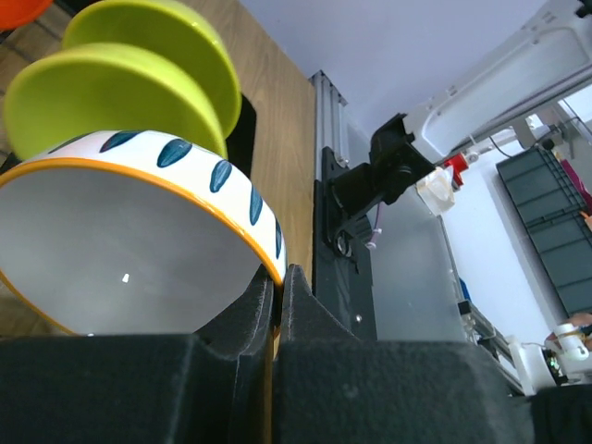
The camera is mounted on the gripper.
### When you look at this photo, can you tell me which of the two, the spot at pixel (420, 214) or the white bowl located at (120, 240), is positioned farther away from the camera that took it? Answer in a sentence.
The spot at pixel (420, 214) is farther.

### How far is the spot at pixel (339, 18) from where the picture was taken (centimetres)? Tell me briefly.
Around 64.1 cm.

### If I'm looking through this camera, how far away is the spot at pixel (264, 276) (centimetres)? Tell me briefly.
Depth: 12.4 cm.

